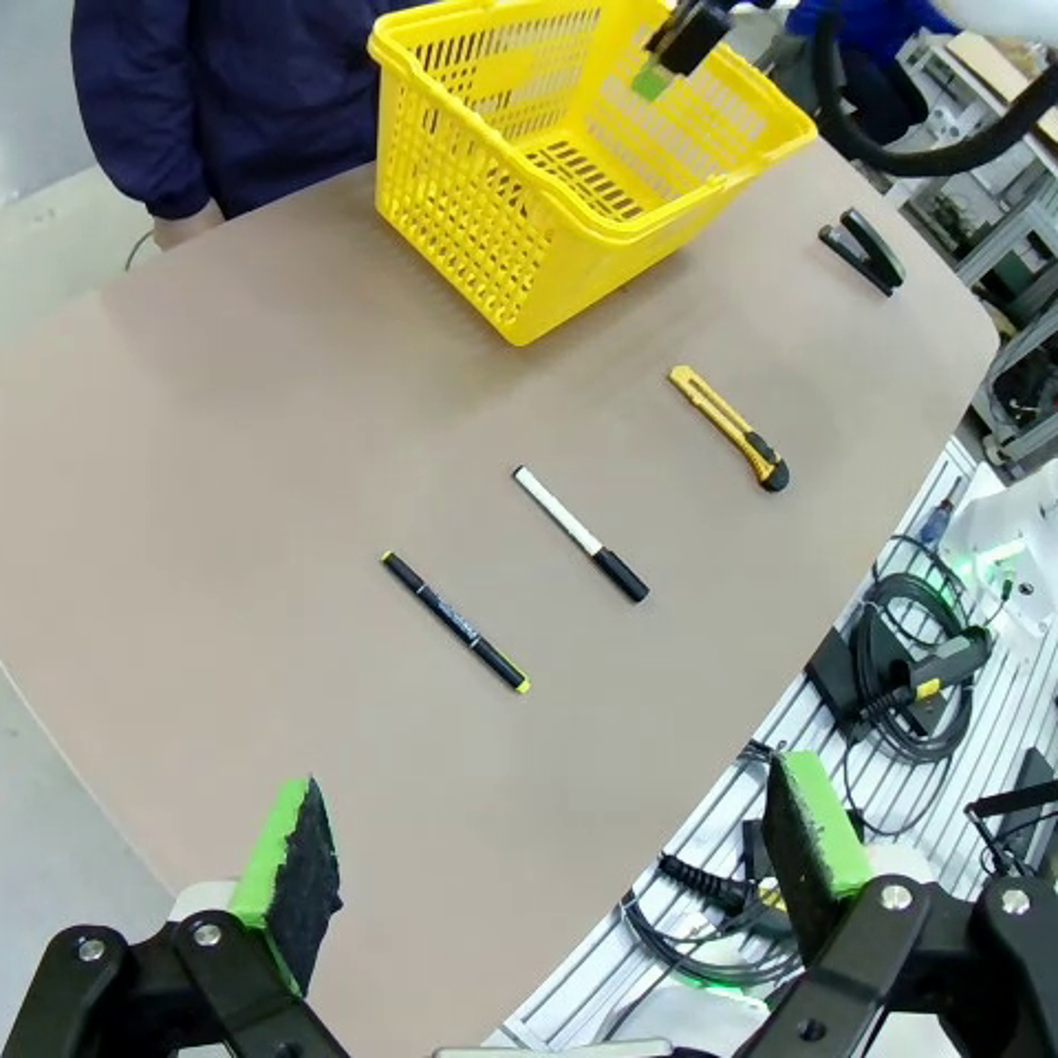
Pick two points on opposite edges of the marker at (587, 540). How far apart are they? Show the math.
Actual span ≈ 13.5 cm
Edges: (516, 470), (643, 596)
Span in pixels = sqrt((643 - 516)^2 + (596 - 470)^2) = 179 px
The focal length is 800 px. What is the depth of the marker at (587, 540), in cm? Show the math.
Distance = focal length * actual span / span in pixels = 800 * 13.5 / 179 = 60.3 cm
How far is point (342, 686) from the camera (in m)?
0.504
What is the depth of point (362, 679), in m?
0.510
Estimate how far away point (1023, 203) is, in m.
1.711
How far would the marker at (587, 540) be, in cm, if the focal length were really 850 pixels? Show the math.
Distance = focal length * actual span / span in pixels = 850 * 13.5 / 179 = 64.1 cm
